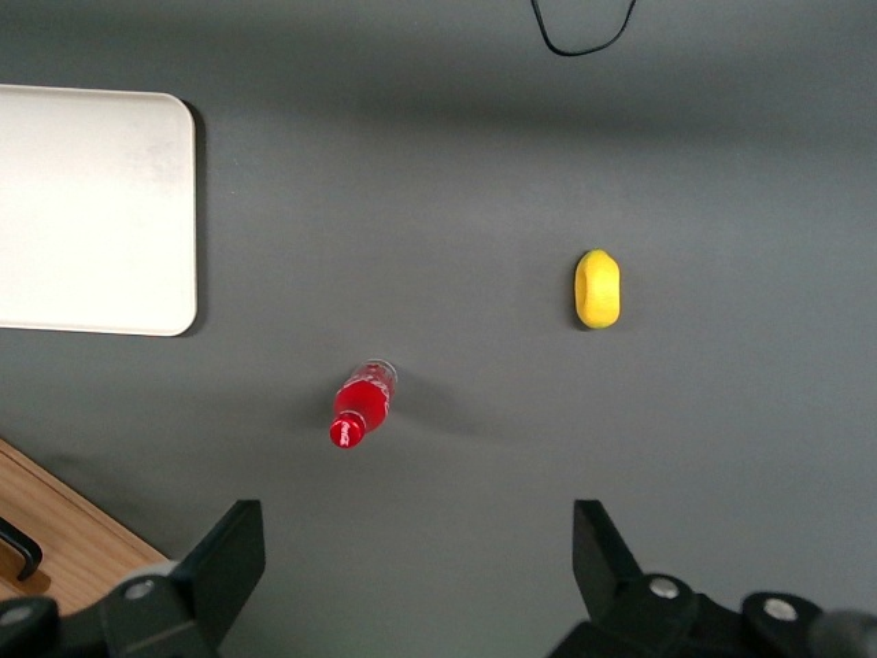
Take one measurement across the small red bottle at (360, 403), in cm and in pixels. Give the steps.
Physical span ≈ 5.1 cm
Opposite edges: (336, 396), (387, 411)
Span in the image = √((387 - 336)² + (411 - 396)²) = 53 px
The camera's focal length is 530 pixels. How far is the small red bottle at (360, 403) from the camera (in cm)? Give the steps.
Distance from the camera = focal length × physical span / span in the image = 530 × 5.1 / 53 = 51.0 cm
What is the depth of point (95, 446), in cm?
64.2
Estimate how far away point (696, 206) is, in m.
0.599
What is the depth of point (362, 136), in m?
0.589
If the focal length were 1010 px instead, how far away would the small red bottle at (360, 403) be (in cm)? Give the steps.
Distance from the camera = focal length × physical span / span in the image = 1010 × 5.1 / 53 = 97.2 cm
